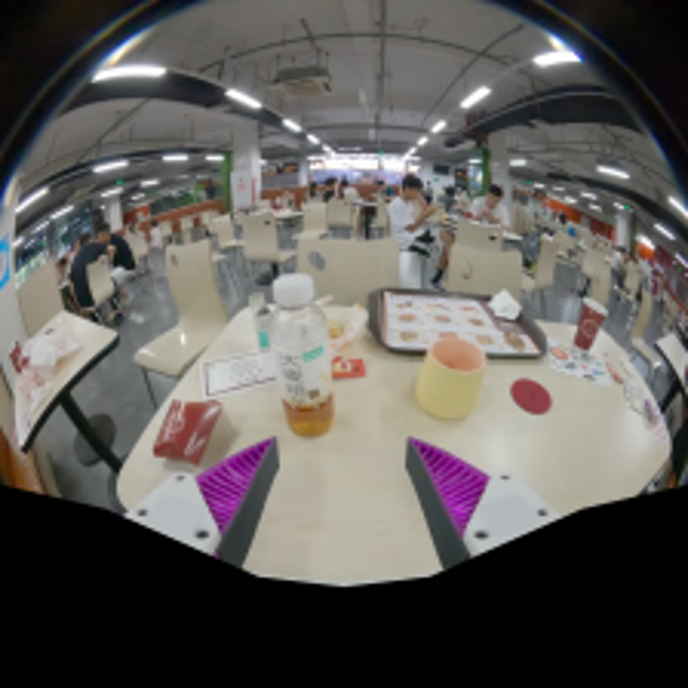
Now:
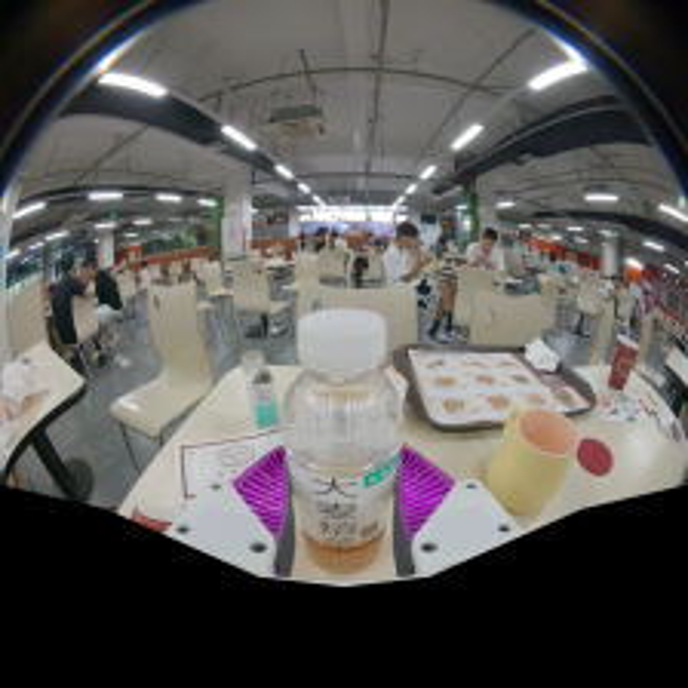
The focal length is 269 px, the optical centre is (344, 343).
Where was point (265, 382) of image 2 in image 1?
[265, 314]
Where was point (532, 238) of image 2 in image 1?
[547, 197]
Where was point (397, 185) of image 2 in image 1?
[409, 137]
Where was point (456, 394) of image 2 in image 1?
[413, 328]
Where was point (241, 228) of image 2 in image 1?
[250, 180]
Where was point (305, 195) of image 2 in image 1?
[315, 145]
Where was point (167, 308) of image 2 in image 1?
[184, 264]
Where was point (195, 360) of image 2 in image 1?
[210, 307]
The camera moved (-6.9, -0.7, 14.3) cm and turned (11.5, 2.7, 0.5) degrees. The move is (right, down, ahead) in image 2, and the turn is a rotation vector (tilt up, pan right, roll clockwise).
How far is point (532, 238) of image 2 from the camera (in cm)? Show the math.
Same point in image 1: (547, 197)
Lens distortion: too large to triangulate
Estimated depth ≈ 607.2 cm
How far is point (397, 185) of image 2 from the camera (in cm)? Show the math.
Same point in image 1: (409, 137)
Lens distortion: too large to triangulate
Estimated depth ≈ 694.9 cm
